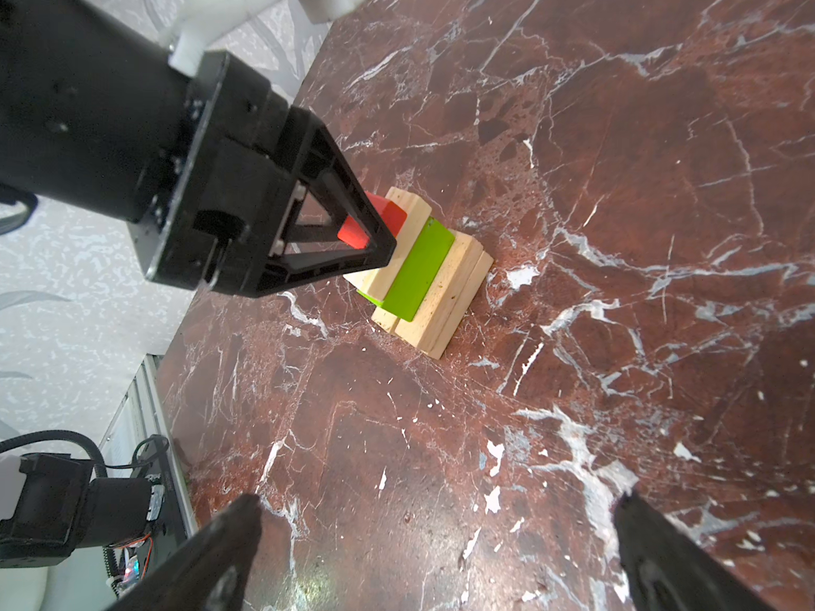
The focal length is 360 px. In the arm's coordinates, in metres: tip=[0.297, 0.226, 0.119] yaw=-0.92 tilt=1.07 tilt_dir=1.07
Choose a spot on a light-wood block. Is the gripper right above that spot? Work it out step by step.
Light-wood block: pixel (480, 271)
Where the gripper would land: (565, 504)
Offset right in the picture ≈ -0.031 m
Offset up in the picture ≈ 0.131 m
Picture right, in the arm's axes = (cos(yaw), sin(yaw)) = (cos(-0.92), sin(-0.92)) = (0.606, -0.796)
Picture up, in the arm's axes = (-sin(yaw), cos(yaw)) = (0.796, 0.606)
Move = offset right × picture right + offset up × picture up = -0.031 × (0.606, -0.796) + 0.131 × (0.796, 0.606) = (0.085, 0.104) m
New position = tip + move = (0.297, 0.226) + (0.085, 0.104) = (0.382, 0.330) m
Distance to move = √(0.085² + 0.104²) = 0.134 m
Lined up (within 0.02 m)? 0.134 ≥ 0.02, so no
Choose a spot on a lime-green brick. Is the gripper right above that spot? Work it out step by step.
Lime-green brick: pixel (434, 242)
Where the gripper would land: (565, 504)
Offset right in the picture ≈ -0.042 m
Offset up in the picture ≈ 0.136 m
Picture right, in the arm's axes = (cos(yaw), sin(yaw)) = (cos(-0.92), sin(-0.92)) = (0.606, -0.796)
Picture up, in the arm's axes = (-sin(yaw), cos(yaw)) = (0.796, 0.606)
Move = offset right × picture right + offset up × picture up = -0.042 × (0.606, -0.796) + 0.136 × (0.796, 0.606) = (0.083, 0.116) m
New position = tip + move = (0.297, 0.226) + (0.083, 0.116) = (0.380, 0.342) m
Distance to move = √(0.083² + 0.116²) = 0.143 m
Lined up (within 0.02 m)? 0.143 ≥ 0.02, so no
